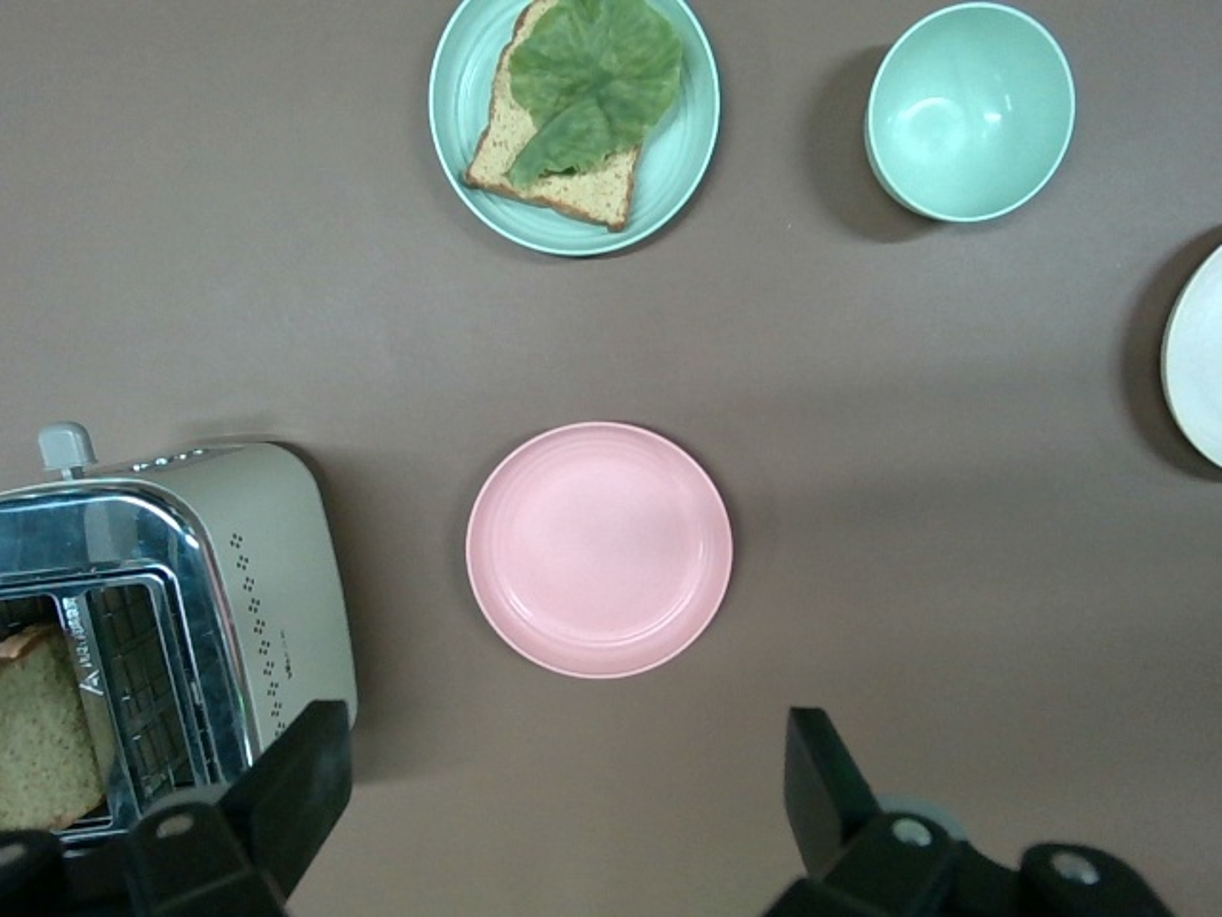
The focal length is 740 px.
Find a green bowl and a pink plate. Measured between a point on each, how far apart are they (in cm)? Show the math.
Green bowl: at (969, 113), depth ≈ 51.2 cm
Pink plate: at (600, 549), depth ≈ 57.0 cm
Gap in the image plane ≈ 40.3 cm
Depth gap = 57.0 − 51.2 = 5.8 cm
Straight-line distance = √(gap in the image plane² + depth gap²) = √(40.3² + 5.8²) = 40.7 cm
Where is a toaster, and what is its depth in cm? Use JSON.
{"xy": [184, 572], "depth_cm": 39.3}
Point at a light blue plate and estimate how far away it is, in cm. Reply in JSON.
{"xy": [676, 153], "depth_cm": 51.8}
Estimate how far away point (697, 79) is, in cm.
50.8
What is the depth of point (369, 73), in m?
0.518
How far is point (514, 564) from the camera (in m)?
0.569
